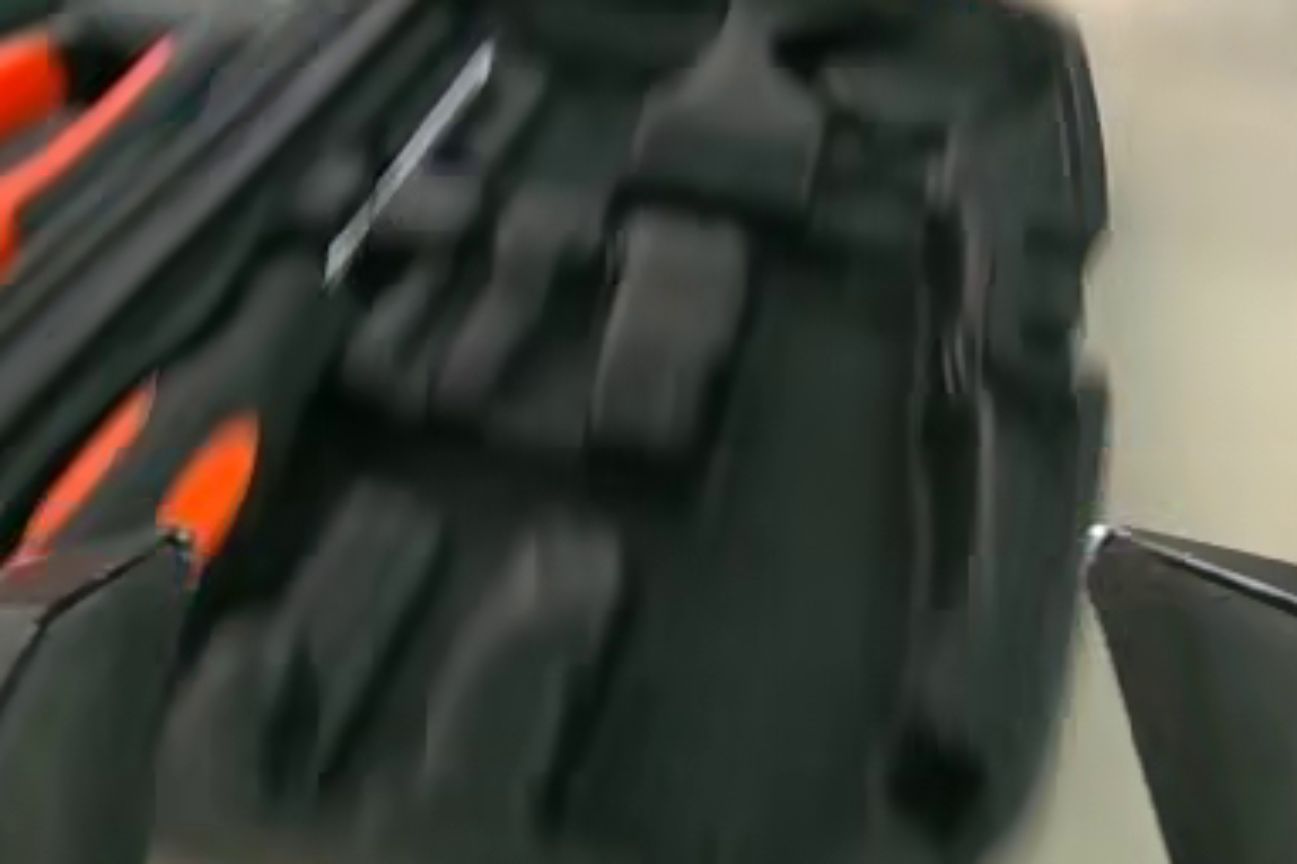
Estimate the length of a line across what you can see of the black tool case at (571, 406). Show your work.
True span ≈ 15.0 cm
Opposite edges: (57, 293), (1086, 520)
Span in pixels = √((1086 − 57)² + (520 − 293)²) = 1054 px
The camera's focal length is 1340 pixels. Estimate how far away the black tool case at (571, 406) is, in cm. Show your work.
Distance = focal length × true span / span in pixels = 1340 × 15.0 / 1054 = 19.1 cm
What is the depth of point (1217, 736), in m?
0.084
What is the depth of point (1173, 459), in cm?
22.3
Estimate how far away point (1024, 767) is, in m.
0.142
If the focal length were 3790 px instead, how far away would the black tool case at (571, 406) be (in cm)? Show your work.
Distance = focal length × true span / span in pixels = 3790 × 15.0 / 1054 = 53.9 cm
